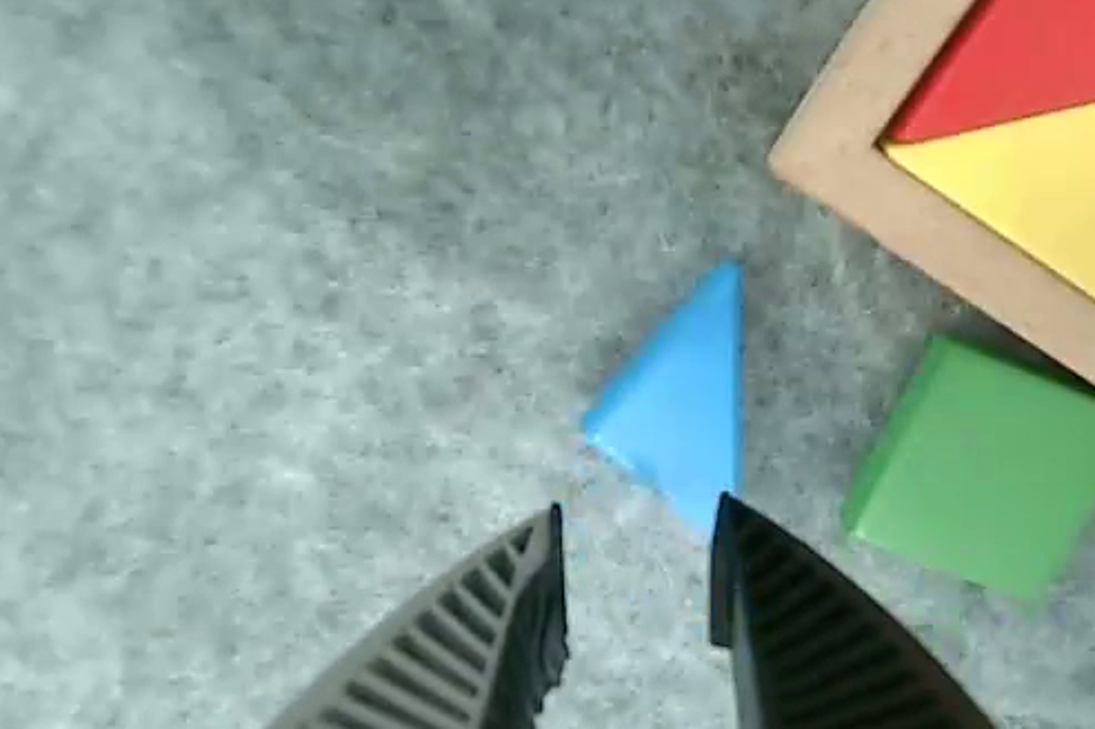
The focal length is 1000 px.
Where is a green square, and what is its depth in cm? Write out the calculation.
Position in the image: (993, 465)
Edge pixels: (892, 423), (1087, 520)
Size in the image = sqrt((1087 - 892)**2 + (520 - 423)**2) = 218 px
Physical size ~ 3.6 cm
Depth = focal length * physical size / size in the image = 1000 * 3.6 / 218 = 16.5 cm
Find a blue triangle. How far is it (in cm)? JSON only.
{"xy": [667, 416], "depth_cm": 15.2}
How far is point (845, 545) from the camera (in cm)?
17.2
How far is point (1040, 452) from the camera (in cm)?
15.4
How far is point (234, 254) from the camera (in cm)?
15.1
